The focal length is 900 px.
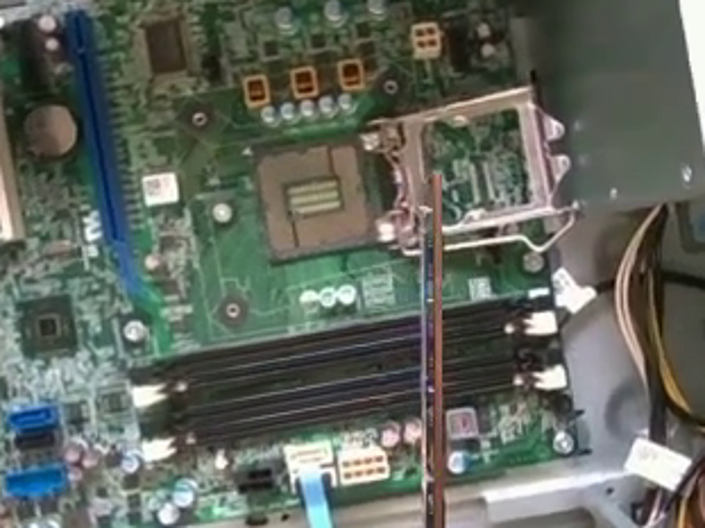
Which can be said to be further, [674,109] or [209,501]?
[209,501]

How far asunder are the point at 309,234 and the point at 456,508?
128mm

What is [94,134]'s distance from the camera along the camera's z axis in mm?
341

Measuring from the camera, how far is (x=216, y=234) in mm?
352

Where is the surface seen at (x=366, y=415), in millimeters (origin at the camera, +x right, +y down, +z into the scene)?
(5, 59, 345)

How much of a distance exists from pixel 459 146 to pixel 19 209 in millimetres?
173

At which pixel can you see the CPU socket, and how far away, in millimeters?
(327,202), 351 millimeters

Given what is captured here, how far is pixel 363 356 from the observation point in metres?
0.345

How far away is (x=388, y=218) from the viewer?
0.350 meters

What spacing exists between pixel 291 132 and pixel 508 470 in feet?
0.529

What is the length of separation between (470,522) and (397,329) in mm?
89

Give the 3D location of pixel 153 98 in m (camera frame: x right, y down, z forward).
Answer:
(-0.077, -0.064, 0.352)

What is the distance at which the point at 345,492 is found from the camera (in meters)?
0.347

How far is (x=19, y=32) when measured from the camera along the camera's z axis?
34.7cm

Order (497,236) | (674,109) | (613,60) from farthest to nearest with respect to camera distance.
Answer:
(497,236), (613,60), (674,109)

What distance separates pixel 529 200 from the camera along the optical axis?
35.0cm

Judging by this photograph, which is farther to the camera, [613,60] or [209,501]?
[209,501]

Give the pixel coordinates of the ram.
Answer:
(429, 399)

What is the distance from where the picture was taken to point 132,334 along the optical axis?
35.0 centimetres
